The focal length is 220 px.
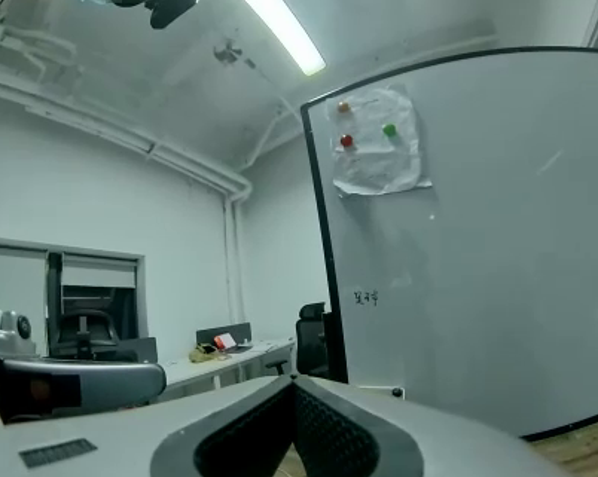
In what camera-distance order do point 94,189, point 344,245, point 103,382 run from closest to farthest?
point 103,382, point 344,245, point 94,189

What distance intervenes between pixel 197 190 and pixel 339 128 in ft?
8.619

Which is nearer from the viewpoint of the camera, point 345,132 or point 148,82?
point 345,132

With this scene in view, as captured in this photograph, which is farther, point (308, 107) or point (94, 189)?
point (94, 189)

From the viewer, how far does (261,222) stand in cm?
299.4

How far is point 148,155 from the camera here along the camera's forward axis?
2030 mm

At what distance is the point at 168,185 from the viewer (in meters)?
2.411

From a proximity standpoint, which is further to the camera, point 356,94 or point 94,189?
point 94,189

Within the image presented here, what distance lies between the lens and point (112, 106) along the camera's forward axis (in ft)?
6.492

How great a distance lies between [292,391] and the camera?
0.299 feet

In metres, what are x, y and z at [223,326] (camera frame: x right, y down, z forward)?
(-0.901, 1.030, 2.460)

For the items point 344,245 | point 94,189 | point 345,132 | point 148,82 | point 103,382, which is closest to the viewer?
point 103,382

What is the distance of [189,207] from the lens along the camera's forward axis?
8.481ft

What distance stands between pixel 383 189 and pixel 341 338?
0.328 metres

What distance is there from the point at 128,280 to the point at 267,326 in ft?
5.397

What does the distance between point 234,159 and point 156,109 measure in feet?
3.952

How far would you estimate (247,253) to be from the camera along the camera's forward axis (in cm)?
296.8

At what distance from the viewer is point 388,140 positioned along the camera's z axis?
0.480m

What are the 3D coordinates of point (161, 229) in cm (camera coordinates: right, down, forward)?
(-147.1, -12.9, 220.6)

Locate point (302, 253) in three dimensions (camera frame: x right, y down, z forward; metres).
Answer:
(0.044, 0.173, 2.652)

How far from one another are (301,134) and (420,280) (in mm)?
3094

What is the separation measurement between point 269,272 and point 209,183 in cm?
141.8

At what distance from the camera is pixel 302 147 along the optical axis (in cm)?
302.5
